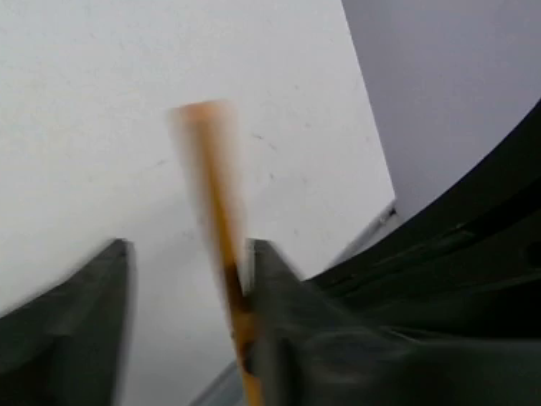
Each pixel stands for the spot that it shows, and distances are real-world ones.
**Question:** Can you measure pixel (471,149) to pixel (457,131)? Reply in plain English.
**Answer:** Just about 2.7 centimeters.

**Question:** Which object lies further away from the lens, pixel (306,247) or pixel (457,131)? Reply in plain English.
**Answer:** Farther: pixel (457,131)

**Question:** Taking pixel (53,405) as the reference, how far behind it is pixel (471,149) in depth? Reply in plain English.
**Answer:** 60.6 centimeters behind.

